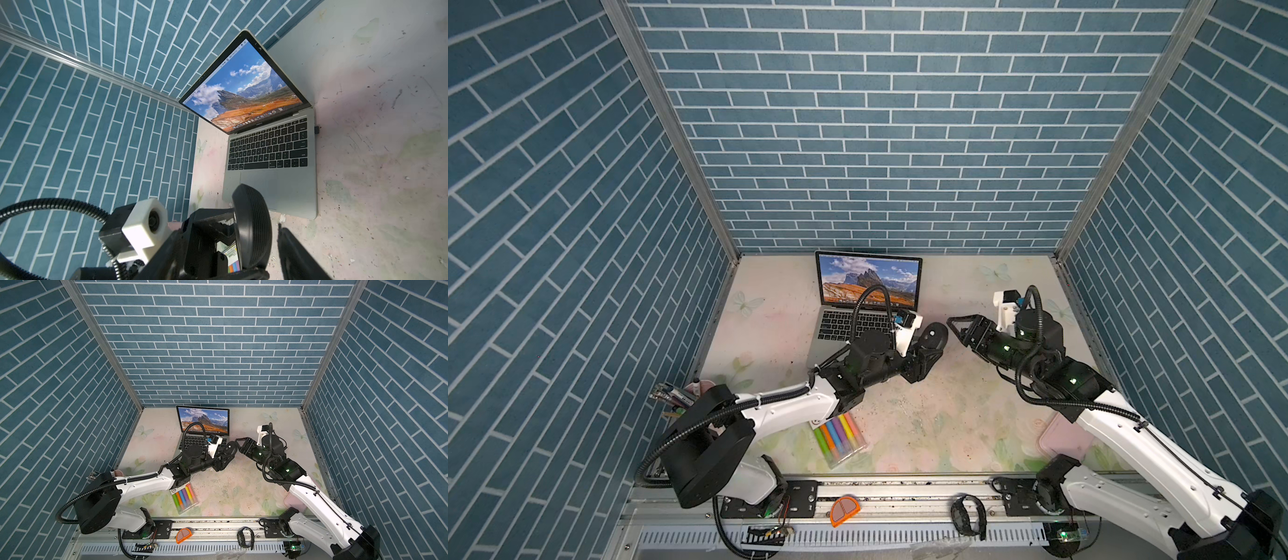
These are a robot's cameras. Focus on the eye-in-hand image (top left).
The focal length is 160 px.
From fingertips to the wireless mouse receiver near <317, 129>, what's the distance? In mm, please. -> 313 mm
With respect to the gripper, is the laptop near <296, 193> located on the left or on the right? -> right
How far away along the pointing direction is the laptop near <296, 193> from the gripper fingertips? In mm, please. -> 191 mm
